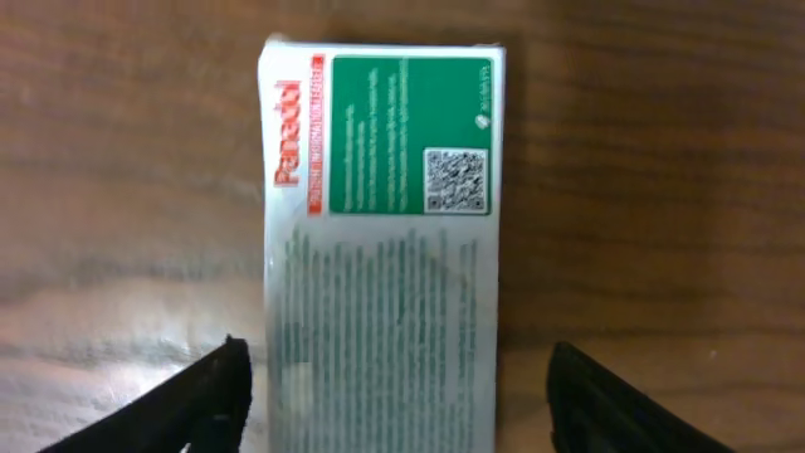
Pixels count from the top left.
- fingertips → the green square box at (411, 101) (cm): 6.3
